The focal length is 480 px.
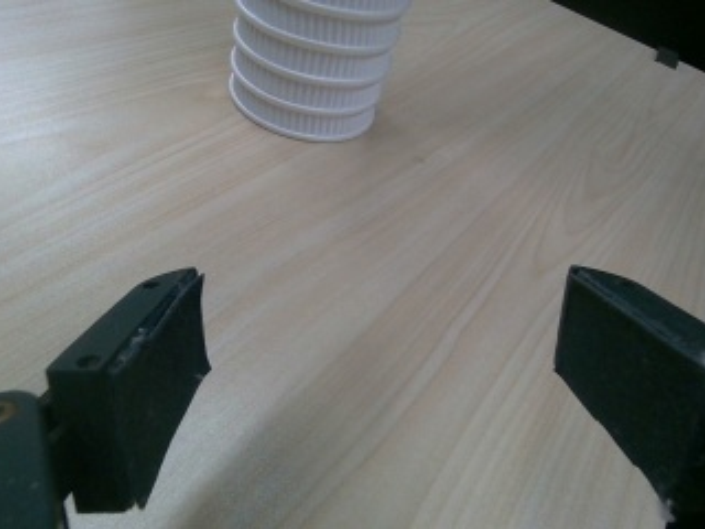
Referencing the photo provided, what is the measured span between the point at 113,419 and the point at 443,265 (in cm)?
15.4

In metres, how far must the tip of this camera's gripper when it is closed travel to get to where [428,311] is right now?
0.071

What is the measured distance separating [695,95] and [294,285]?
1.404 feet

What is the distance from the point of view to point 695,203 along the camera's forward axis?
28.7cm

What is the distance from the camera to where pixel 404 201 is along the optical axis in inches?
8.70

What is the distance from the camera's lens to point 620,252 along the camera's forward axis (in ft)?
0.773

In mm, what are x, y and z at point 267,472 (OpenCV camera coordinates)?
(-23, 56, 128)

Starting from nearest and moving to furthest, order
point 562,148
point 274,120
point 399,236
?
point 399,236, point 274,120, point 562,148

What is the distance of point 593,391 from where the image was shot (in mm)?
87

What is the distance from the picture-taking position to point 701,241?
26.1cm

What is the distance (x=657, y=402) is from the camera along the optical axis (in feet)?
0.234

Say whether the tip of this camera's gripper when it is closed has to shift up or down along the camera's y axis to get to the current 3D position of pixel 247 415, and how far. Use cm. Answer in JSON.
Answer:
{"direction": "down", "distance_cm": 3.6}

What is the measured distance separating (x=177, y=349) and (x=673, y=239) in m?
0.265

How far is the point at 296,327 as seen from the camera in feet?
0.529

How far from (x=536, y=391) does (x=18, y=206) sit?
0.638 ft

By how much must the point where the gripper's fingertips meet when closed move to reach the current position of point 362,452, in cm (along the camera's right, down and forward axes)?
(-0.3, 4.7, 2.4)

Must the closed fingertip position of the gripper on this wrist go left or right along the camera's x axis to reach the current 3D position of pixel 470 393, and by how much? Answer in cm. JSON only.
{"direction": "right", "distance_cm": 3.4}

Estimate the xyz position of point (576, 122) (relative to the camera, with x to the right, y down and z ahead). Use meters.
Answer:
(0.149, -0.095, 0.324)

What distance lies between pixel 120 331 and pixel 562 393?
15.1 cm

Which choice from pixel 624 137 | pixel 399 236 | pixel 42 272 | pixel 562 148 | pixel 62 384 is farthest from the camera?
pixel 624 137

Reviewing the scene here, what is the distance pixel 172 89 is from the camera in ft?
0.777

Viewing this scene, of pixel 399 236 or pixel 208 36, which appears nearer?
pixel 399 236

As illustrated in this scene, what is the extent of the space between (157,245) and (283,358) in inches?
2.48

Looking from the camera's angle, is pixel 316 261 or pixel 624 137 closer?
pixel 316 261

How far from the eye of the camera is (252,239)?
0.183 m

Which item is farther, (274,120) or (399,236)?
(274,120)

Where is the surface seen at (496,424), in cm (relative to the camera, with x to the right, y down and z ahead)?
(4.6, 5.1, 15.5)
